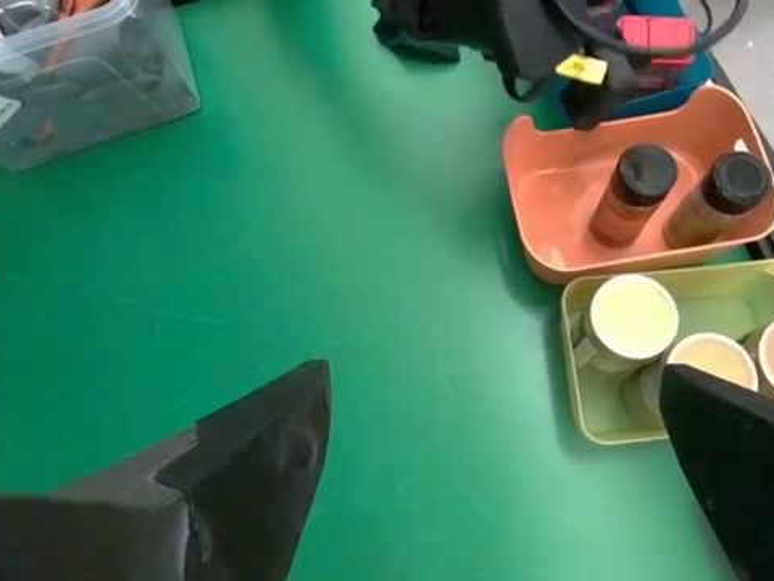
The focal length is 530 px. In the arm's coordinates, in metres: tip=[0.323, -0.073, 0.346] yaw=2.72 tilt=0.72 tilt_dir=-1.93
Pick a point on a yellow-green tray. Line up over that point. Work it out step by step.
Yellow-green tray: pixel (603, 407)
Spot straight below the gripper: (490, 461)
Error right in the image ≈ 0.097 m
Error up in the image ≈ 0.043 m
Image right, in the arm's axes = (cos(yaw), sin(yaw)) = (cos(2.72), sin(2.72)) = (-0.912, 0.409)
Image up, in the arm's axes = (-sin(yaw), cos(yaw)) = (-0.409, -0.912)
Move = error right · image right + error up · image up = 0.097 · (-0.912, 0.409) + 0.043 · (-0.409, -0.912) = (-0.106, 0.000) m
New position = tip + move = (0.323, -0.073) + (-0.106, 0.000) = (0.217, -0.073) m
Distance to move = √((-0.106)² + 0.000²) = 0.106 m
Lined up already (within 0.02 m)? 0.106 ≥ 0.02, so no
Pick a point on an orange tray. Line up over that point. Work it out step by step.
Orange tray: pixel (574, 242)
Spot straight below the gripper: (490, 461)
Error right in the image ≈ 0.083 m
Error up in the image ≈ 0.193 m
Image right, in the arm's axes = (cos(yaw), sin(yaw)) = (cos(2.72), sin(2.72)) = (-0.912, 0.409)
Image up, in the arm's axes = (-sin(yaw), cos(yaw)) = (-0.409, -0.912)
Move = error right · image right + error up · image up = 0.083 · (-0.912, 0.409) + 0.193 · (-0.409, -0.912) = (-0.155, -0.142) m
New position = tip + move = (0.323, -0.073) + (-0.155, -0.142) = (0.168, -0.215) m
Distance to move = √((-0.155)² + (-0.142)²) = 0.210 m
Lined up already (within 0.02 m)? 0.210 ≥ 0.02, so no
